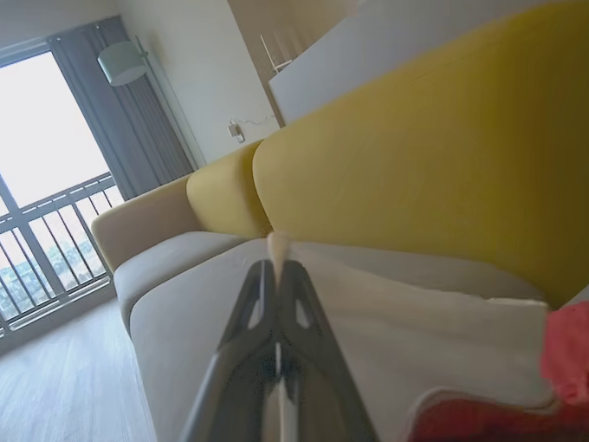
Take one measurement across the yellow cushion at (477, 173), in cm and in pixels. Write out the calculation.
Actual size ~ 40.7 cm
Opposite edges: (421, 57), (528, 280)
Size in pixels = sqrt((528 - 421)**2 + (280 - 57)**2) = 247 px
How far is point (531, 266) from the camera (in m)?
0.640
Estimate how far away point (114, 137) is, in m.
3.438
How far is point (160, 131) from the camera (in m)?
3.530
